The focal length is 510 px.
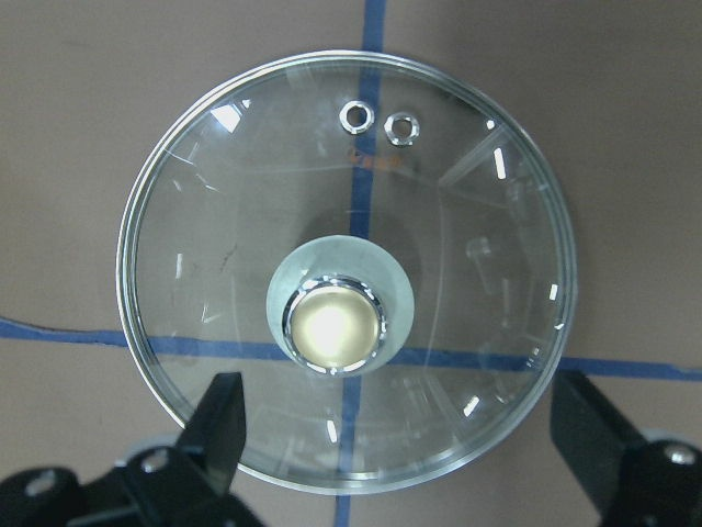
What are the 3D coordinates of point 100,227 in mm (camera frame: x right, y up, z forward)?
(-138, 18, 272)

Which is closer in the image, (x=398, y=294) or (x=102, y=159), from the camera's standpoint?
(x=398, y=294)

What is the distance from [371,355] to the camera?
21.5 cm

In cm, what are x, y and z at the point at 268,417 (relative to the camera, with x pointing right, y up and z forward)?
(-5.3, -9.0, 29.6)

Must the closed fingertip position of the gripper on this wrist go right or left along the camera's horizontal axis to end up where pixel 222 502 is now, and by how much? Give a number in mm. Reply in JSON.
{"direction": "left", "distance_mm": 33}

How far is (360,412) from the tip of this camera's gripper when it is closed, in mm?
143

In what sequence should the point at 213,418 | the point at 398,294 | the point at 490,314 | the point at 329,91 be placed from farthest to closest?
1. the point at 490,314
2. the point at 329,91
3. the point at 398,294
4. the point at 213,418

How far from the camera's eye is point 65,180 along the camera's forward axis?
0.267 m

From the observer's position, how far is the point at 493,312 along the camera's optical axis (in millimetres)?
277

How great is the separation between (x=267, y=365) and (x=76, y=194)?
0.135 m

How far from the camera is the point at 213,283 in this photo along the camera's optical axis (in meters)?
0.278

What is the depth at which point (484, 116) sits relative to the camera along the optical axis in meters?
0.253

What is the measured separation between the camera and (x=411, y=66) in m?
0.249

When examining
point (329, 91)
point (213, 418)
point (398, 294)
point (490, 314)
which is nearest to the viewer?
point (213, 418)

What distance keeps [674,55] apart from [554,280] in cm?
12.2

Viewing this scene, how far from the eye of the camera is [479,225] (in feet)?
0.874

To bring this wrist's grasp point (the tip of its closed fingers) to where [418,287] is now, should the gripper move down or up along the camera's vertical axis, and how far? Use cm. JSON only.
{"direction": "up", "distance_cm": 2.5}

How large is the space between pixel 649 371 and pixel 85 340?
31.4cm

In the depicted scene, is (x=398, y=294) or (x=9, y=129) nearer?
(x=398, y=294)

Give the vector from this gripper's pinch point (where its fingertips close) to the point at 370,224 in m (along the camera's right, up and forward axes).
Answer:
(-0.006, 0.058, 0.109)

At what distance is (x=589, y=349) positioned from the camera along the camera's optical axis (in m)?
0.281

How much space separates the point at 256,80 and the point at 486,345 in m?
0.183

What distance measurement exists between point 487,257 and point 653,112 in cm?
10.7

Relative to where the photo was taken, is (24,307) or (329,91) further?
(24,307)

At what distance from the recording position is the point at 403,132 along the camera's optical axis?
0.843 ft

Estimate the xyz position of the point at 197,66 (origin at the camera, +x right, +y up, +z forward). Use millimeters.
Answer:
(-80, 96, 252)
